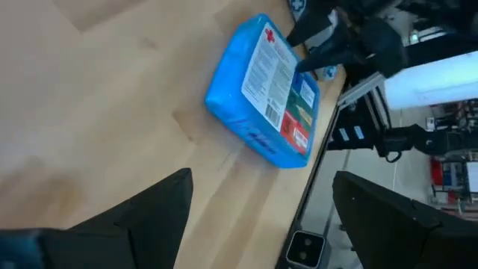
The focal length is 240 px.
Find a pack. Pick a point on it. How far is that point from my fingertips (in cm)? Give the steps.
Where the fingertips would meet: at (263, 178), depth ≈ 11.0 cm
Pack: at (261, 94), depth ≈ 26.4 cm
Ahead = object depth − fingertip depth = 26.4 − 11.0 = 15.4 cm
Right of the fingertips ≈ 1.1 cm
Down from the fingertips ≈ -6.5 cm
Straight-line distance = √(ahead² + right² + down²) = √(15.4² + 1.1² + (-6.5)²) = 16.8 cm
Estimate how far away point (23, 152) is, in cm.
15.1
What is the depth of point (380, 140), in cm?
69.2
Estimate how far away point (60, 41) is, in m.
0.170
